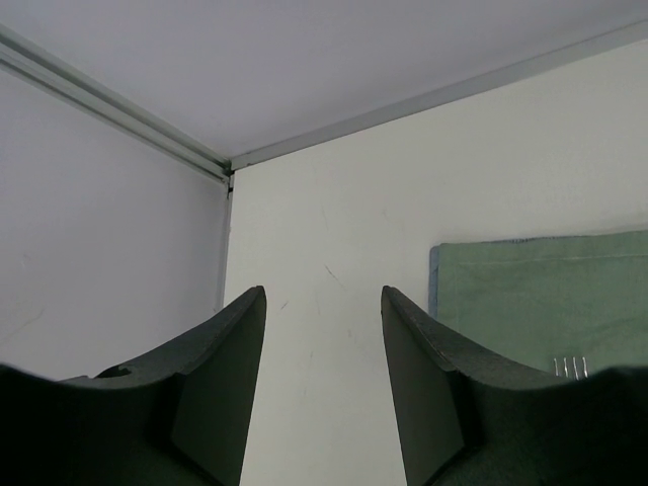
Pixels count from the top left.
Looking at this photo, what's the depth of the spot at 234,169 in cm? 62.9 centimetres or so.
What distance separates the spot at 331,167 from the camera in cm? Its depth is about 50.3 centimetres.
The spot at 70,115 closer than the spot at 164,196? Yep
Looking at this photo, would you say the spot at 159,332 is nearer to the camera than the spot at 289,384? Nope
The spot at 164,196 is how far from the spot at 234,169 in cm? roughly 12.0 centimetres
